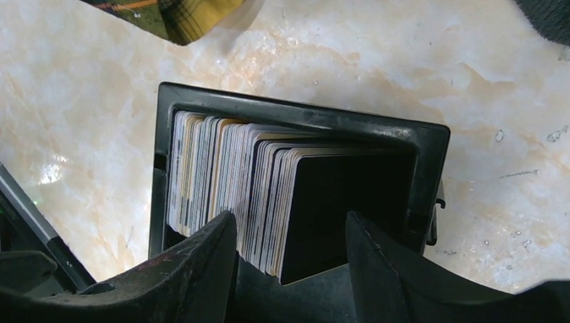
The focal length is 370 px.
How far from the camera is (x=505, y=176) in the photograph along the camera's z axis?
0.183 metres

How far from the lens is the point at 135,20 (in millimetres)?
198

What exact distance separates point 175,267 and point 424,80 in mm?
159

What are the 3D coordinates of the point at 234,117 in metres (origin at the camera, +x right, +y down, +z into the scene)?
(-0.020, -0.018, 0.151)

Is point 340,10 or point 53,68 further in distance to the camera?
point 53,68

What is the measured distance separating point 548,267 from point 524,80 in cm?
9.7

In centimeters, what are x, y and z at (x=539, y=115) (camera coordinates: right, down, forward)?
(12.6, -2.3, 17.3)

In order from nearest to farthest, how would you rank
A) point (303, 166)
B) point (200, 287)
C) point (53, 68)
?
point (200, 287) → point (303, 166) → point (53, 68)

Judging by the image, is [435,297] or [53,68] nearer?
[435,297]

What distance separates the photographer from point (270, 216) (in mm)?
146

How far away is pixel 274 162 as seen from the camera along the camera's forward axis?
14.3cm

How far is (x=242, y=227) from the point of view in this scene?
0.155m

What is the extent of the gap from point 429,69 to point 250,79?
0.342 feet

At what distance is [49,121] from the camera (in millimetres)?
298

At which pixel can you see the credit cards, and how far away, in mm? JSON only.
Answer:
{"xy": [221, 173], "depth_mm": 154}

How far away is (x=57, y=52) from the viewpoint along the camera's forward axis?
28.4 centimetres

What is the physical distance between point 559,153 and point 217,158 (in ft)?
0.539

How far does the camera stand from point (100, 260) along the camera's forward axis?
0.301m
